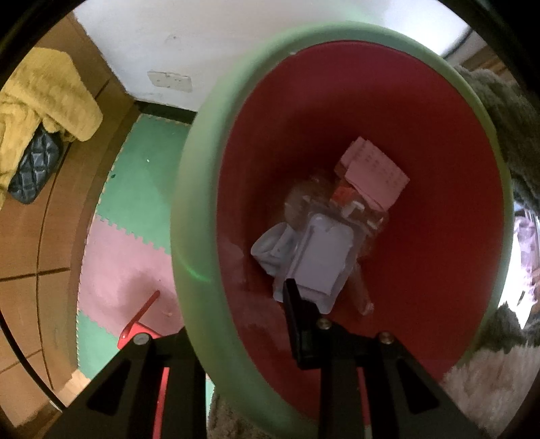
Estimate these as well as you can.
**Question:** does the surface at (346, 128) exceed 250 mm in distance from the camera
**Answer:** No

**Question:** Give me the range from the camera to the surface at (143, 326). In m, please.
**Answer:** Close to 0.569 m.

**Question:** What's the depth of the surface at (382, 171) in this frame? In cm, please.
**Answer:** 15.2 cm from the camera.

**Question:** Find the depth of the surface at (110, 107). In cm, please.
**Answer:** Close to 53.8 cm.

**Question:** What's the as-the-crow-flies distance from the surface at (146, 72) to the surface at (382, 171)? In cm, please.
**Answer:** I'd say 76.9 cm.

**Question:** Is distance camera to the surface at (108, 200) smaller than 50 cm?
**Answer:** No

